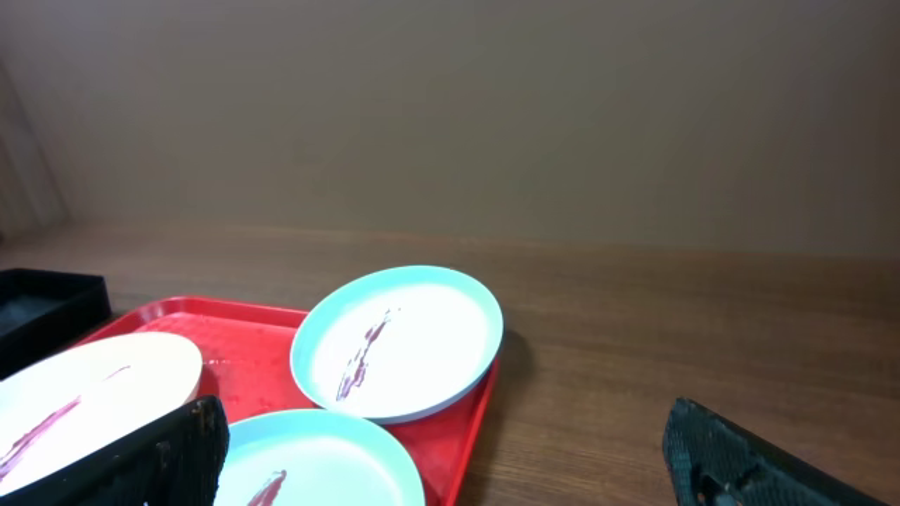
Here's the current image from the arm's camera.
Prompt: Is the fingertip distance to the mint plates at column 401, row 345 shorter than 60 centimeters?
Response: yes

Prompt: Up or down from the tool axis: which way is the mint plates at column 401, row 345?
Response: down

